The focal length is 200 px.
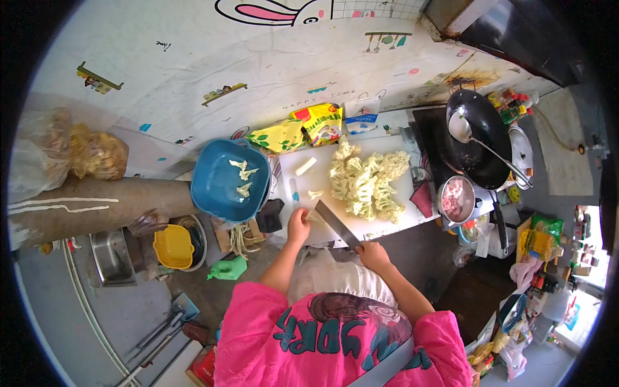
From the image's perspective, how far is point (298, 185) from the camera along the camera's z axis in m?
0.66

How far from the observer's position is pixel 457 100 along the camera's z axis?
434mm

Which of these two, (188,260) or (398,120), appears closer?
(398,120)

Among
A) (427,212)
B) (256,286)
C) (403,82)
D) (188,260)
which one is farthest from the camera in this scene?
(188,260)

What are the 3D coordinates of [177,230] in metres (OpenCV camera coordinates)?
(-0.683, 0.131, 0.837)

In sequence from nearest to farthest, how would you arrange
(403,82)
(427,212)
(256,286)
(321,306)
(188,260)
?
(321,306), (256,286), (403,82), (427,212), (188,260)

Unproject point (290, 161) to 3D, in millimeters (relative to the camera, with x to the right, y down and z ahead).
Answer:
(-72, -145, 655)

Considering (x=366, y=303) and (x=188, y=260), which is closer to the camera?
(x=366, y=303)

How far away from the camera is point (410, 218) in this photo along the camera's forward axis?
25.72 inches

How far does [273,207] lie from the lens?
2.157 feet

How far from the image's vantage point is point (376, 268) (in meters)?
0.47

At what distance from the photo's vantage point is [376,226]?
0.64 meters

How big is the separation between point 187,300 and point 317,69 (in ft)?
5.89

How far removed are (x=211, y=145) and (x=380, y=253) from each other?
584mm

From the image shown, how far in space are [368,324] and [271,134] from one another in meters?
0.48

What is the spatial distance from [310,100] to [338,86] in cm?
8.3

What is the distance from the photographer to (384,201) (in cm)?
61.2

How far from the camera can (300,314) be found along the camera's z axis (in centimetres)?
28.9

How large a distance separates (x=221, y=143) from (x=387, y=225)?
1.945 ft

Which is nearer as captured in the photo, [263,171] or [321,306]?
[321,306]

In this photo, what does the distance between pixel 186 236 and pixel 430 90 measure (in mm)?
1206

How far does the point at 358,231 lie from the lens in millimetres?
655

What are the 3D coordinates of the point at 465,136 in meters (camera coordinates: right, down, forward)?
(0.500, -0.221, 0.479)
